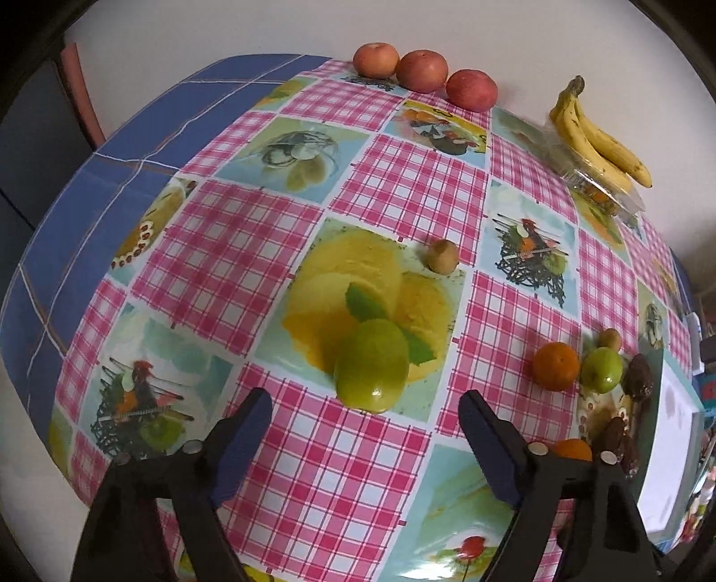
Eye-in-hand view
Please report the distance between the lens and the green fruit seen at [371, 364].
From the viewpoint of this photo, the green fruit seen at [371, 364] is 4.9 inches away.
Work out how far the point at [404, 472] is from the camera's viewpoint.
The point at [404, 472] appears at a camera distance of 5.5 inches.
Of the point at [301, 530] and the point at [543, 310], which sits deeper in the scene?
When the point at [301, 530] and the point at [543, 310] are compared by camera distance, the farther is the point at [543, 310].
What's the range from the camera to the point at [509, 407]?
The depth of the point at [509, 407] is 6.3 inches.
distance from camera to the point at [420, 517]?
From the lens, the point at [420, 517] is about 5.1 inches away.
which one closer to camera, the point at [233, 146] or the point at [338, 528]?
Depth-wise, of the point at [233, 146] and the point at [338, 528], the nearer is the point at [338, 528].
